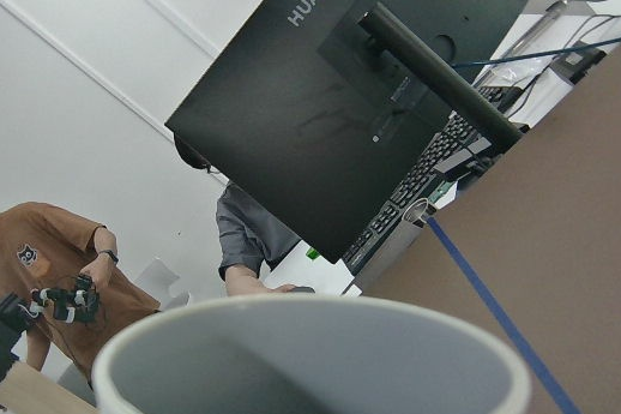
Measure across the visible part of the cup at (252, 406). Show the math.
Actual size ≈ 7.9 cm
Edges: (98, 406), (525, 406)
Size in the image = 525 - 98 = 427 px
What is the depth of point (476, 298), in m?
0.548
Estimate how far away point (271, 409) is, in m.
0.157
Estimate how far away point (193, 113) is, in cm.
73.2
